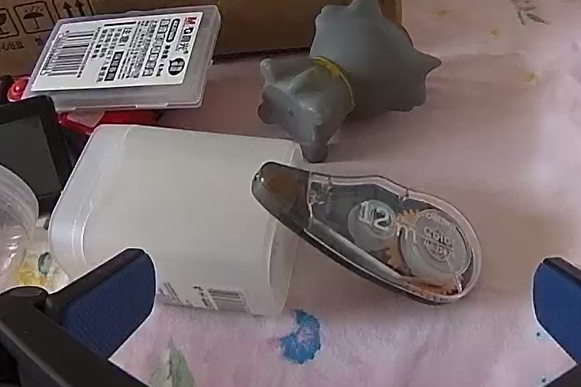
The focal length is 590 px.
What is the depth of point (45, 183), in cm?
23.8
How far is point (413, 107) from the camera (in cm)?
27.3
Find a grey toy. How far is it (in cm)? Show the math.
Position in the image: (364, 67)
Edge pixels: (284, 130), (403, 30)
Size in pixels = √((403 - 284)² + (130 - 30)²) = 155 px
True size ≈ 6.8 cm
Depth = focal length · true size / size in pixels = 590 · 6.8 / 155 = 25.9 cm
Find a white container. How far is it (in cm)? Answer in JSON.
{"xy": [161, 192], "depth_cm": 19.6}
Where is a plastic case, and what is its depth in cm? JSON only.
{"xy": [135, 60], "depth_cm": 24.6}
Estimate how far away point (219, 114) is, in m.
0.278
